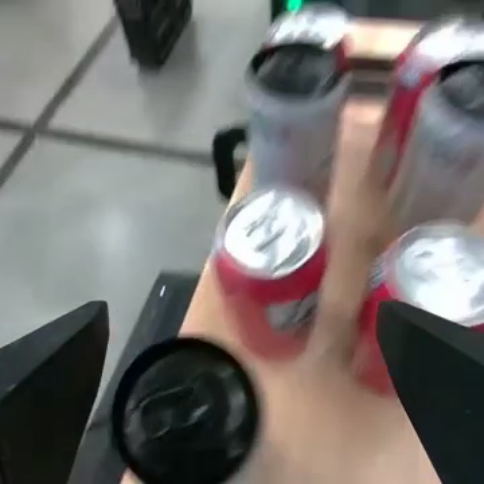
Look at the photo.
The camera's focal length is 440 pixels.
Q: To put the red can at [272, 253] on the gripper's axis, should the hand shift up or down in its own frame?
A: Down
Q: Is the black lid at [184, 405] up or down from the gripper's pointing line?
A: Down
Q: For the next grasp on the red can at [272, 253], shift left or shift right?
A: Right
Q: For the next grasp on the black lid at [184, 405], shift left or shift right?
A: Left
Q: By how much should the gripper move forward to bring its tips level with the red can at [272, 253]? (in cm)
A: 10.6 cm
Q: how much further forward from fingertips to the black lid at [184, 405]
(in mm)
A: 26 mm
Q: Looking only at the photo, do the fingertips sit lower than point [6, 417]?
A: No
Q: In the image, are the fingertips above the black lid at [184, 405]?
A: Yes
